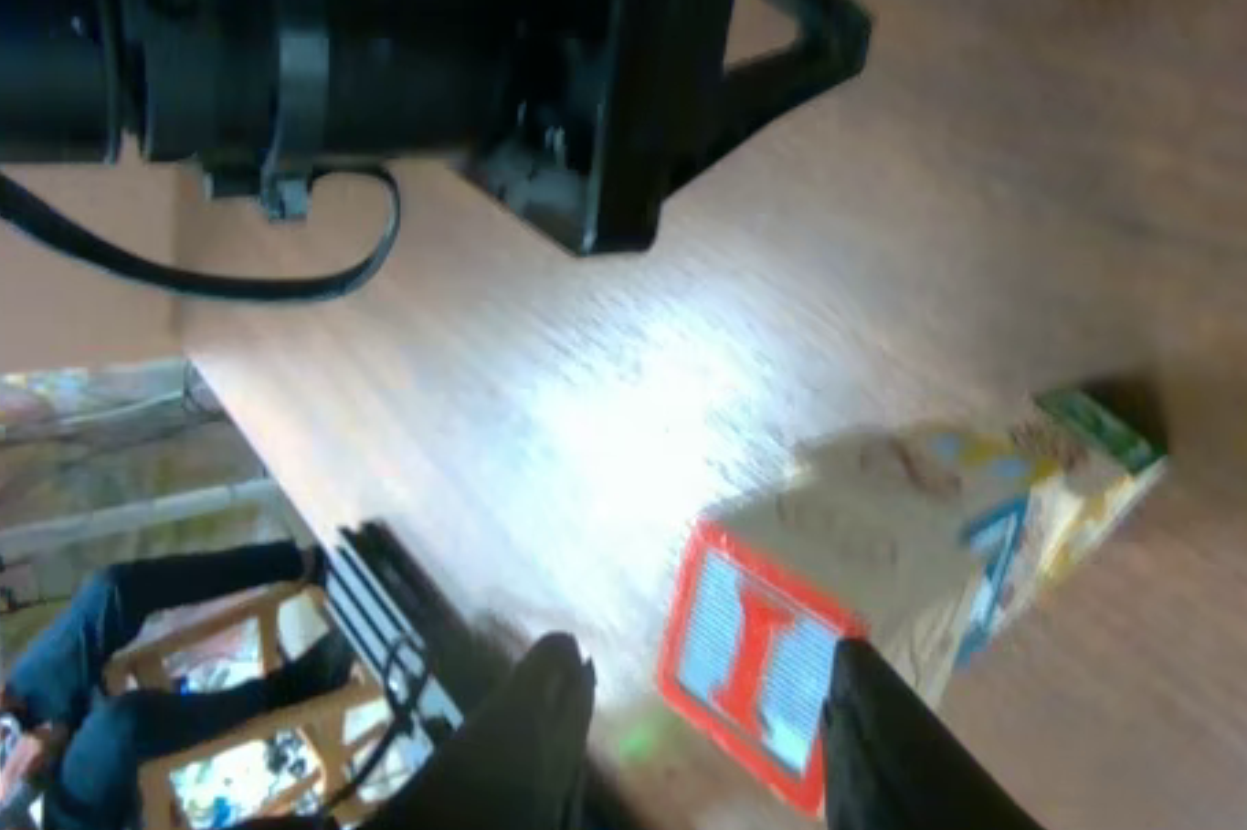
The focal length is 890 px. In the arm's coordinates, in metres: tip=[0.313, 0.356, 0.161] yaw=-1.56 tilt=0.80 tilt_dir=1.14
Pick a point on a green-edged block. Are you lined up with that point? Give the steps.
Green-edged block: at (1097, 436)
Going straight down, the gripper lands at: (1089, 480)
Offset right in the picture ≈ -0.011 m
Offset up in the picture ≈ 0.002 m
Picture right, in the arm's axes = (cos(yaw), sin(yaw)) = (cos(-1.56), sin(-1.56)) = (0.011, -1.000)
Picture up, in the arm's axes = (-sin(yaw), cos(yaw)) = (1.000, 0.011)
Move = offset right · picture right + offset up · picture up = -0.011 · (0.011, -1.000) + 0.002 · (1.000, 0.011) = (0.002, 0.011) m
Target = tip + move = (0.313, 0.356) + (0.002, 0.011) = (0.315, 0.367) m
Distance to move = √(0.002² + 0.011²) = 0.011 m
Lined up (within 0.02 m)? 0.011 < 0.02, so yes
